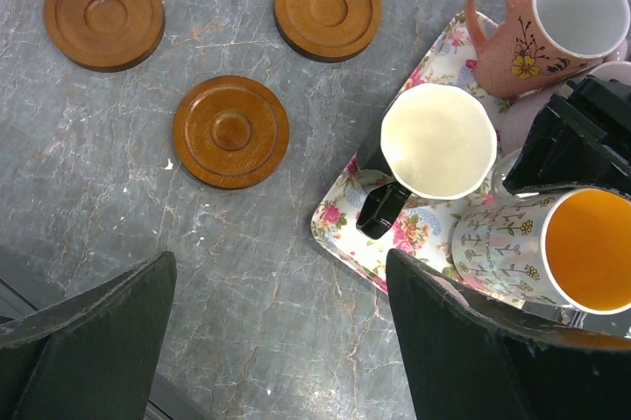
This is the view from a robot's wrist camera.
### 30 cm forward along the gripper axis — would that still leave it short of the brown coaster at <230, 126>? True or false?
False

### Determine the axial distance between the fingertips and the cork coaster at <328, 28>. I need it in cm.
30.2 cm

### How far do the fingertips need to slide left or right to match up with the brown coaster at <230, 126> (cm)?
4.8 cm to the left

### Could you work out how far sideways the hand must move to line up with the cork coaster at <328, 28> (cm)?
4.9 cm to the right

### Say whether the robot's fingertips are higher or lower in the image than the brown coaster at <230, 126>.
Lower

